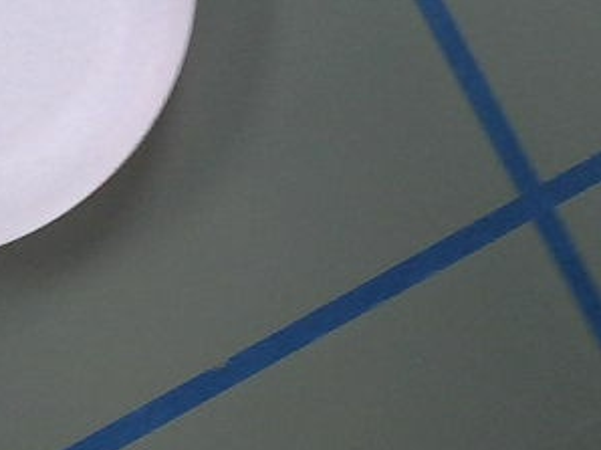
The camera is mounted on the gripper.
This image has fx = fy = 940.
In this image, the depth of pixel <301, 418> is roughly 347 mm.
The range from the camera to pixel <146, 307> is 346 mm.
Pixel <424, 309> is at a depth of 356 mm.
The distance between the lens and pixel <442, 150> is 363 mm.
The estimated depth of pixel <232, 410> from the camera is 345 mm.
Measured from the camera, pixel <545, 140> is 367 mm away.
